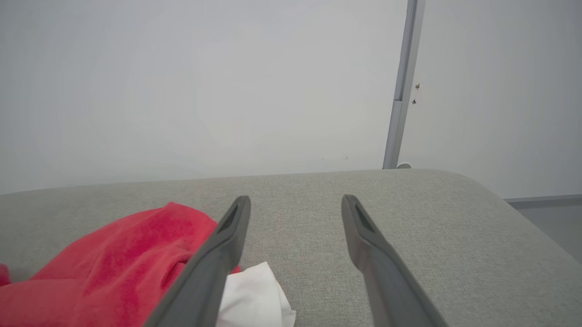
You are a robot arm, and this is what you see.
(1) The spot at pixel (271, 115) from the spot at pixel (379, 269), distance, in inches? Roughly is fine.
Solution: Best guess: 20 in.
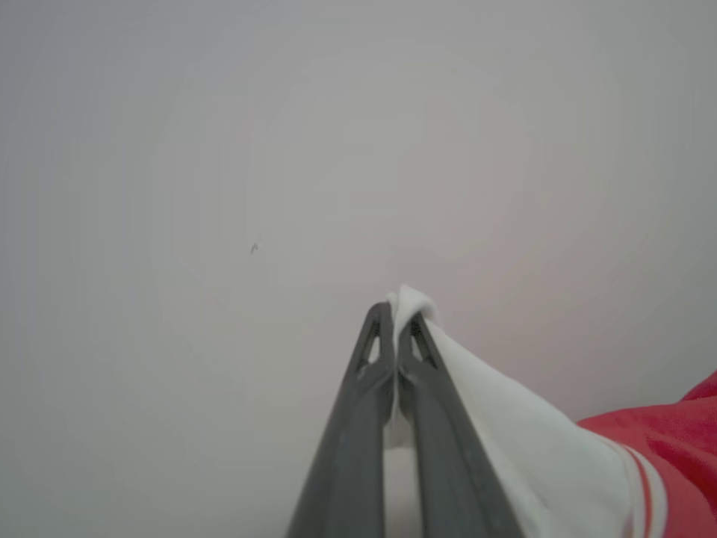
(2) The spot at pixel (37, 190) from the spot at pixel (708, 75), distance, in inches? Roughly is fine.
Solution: Best guess: 30 in.
